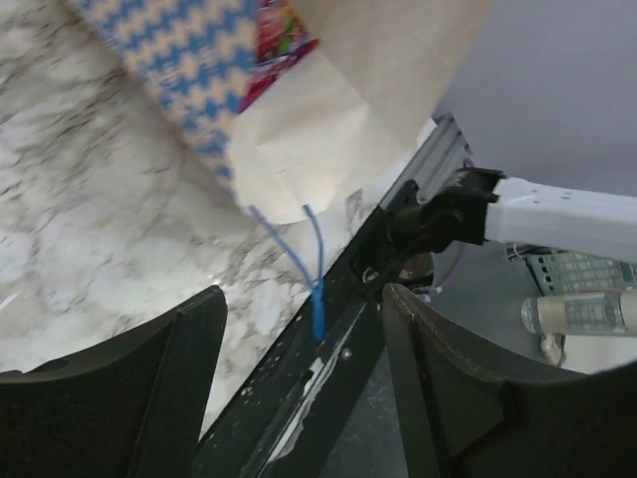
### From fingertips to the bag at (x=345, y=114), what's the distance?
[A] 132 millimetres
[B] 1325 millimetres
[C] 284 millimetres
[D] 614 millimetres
[C]

